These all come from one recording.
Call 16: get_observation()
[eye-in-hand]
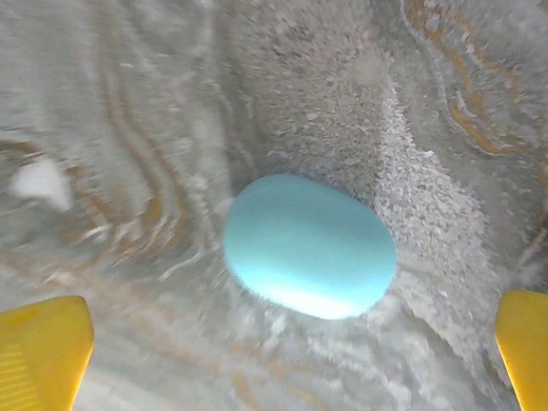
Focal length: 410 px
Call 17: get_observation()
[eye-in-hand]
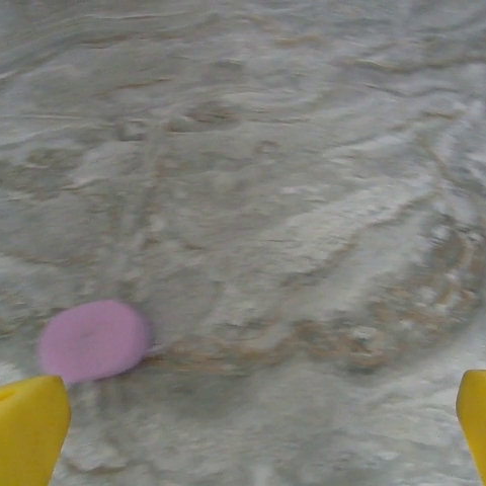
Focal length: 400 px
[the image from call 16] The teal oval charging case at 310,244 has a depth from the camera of 13.3 cm.
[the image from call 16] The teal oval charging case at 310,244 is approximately 4.3 cm in width.
